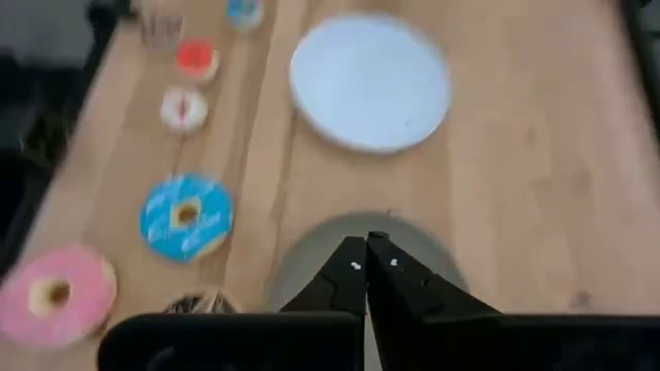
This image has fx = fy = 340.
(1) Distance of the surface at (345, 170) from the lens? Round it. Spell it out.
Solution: Fifteen inches.
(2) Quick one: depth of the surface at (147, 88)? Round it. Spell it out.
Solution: Fourteen inches.
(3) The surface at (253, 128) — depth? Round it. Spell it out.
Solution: Fifteen inches.
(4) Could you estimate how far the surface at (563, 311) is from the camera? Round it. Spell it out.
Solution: Fourteen inches.
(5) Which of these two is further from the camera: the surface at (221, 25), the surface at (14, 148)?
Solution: The surface at (221, 25).
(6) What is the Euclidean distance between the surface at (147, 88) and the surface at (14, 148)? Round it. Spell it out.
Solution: Five inches.
